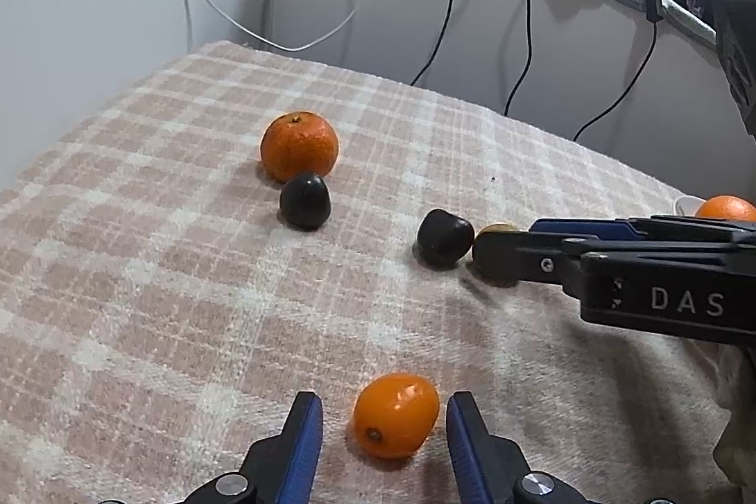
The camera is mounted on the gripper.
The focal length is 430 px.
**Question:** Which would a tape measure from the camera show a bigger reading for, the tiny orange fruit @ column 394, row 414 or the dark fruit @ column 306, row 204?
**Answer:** the dark fruit

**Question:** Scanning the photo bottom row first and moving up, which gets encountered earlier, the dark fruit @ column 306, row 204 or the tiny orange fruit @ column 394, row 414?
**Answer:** the tiny orange fruit

